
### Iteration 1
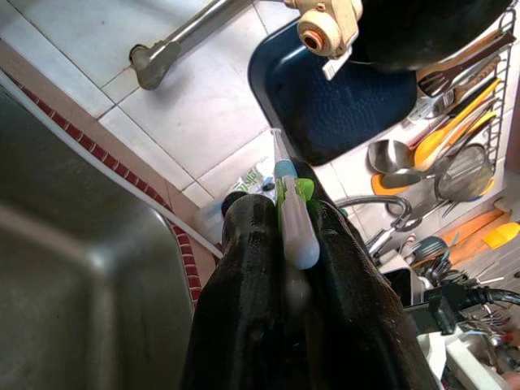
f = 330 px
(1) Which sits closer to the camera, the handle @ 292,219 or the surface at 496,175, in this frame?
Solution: handle @ 292,219
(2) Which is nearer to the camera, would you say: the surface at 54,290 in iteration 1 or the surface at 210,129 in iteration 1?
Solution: surface at 54,290 in iteration 1

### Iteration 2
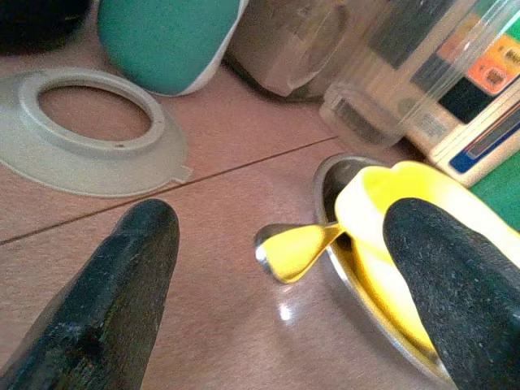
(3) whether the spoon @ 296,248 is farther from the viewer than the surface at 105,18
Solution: nope

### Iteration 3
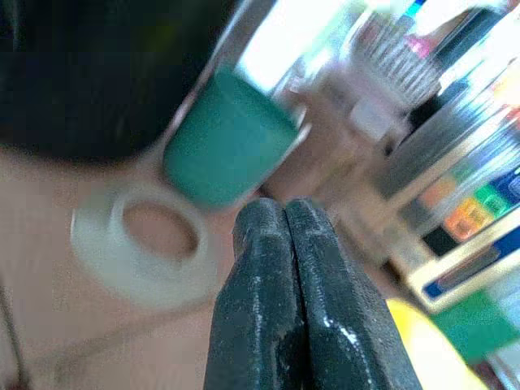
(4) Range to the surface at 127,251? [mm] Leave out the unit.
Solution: 185
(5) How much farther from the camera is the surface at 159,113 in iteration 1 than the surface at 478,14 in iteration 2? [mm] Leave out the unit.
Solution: 213
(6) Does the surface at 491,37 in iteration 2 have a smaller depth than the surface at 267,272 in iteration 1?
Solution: nope

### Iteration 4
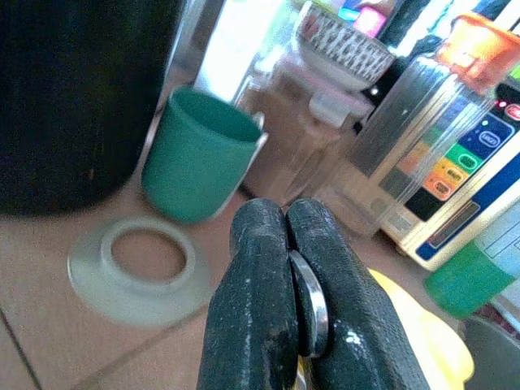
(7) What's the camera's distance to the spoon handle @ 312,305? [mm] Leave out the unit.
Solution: 58

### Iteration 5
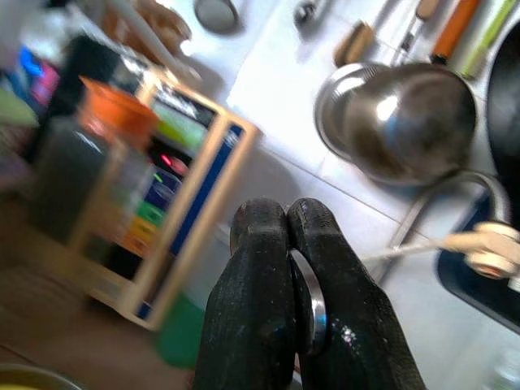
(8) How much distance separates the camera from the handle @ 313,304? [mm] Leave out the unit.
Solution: 60
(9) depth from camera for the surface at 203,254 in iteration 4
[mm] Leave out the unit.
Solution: 263
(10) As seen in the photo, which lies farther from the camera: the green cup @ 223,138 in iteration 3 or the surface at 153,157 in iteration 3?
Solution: surface at 153,157 in iteration 3
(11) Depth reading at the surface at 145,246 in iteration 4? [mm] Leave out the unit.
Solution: 239
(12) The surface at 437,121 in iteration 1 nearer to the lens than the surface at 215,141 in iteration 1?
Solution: nope
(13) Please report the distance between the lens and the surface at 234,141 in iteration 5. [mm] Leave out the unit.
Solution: 356
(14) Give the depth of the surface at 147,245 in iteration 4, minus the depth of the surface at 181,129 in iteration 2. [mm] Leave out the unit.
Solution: 39
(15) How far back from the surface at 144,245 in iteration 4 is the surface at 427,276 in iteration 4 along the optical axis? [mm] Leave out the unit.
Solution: 175
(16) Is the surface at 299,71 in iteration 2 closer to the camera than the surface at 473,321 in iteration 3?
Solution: yep
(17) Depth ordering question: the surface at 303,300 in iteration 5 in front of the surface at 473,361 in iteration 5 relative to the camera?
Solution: yep
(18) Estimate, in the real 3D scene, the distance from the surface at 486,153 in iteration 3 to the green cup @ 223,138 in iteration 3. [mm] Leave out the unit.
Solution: 285
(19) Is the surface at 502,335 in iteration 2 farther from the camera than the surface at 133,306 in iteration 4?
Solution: nope
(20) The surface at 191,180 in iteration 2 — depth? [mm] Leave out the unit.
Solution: 180
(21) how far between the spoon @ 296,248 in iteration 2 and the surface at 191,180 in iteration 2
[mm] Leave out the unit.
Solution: 76
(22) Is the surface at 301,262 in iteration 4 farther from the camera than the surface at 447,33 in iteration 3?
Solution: nope
